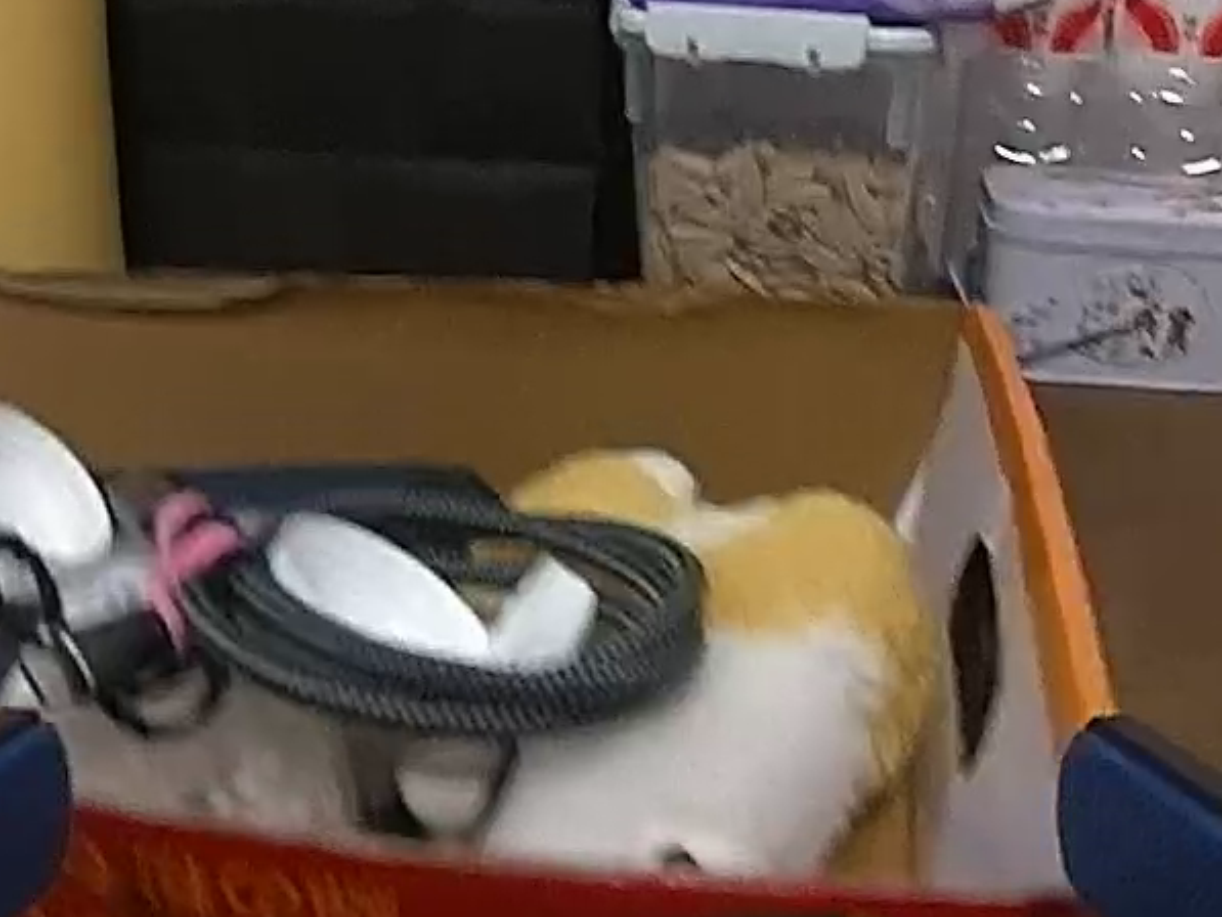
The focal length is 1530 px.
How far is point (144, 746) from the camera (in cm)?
22.9
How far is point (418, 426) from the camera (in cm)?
40.6
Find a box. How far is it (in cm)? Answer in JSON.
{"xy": [787, 132], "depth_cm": 51.9}
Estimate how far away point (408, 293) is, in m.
0.394
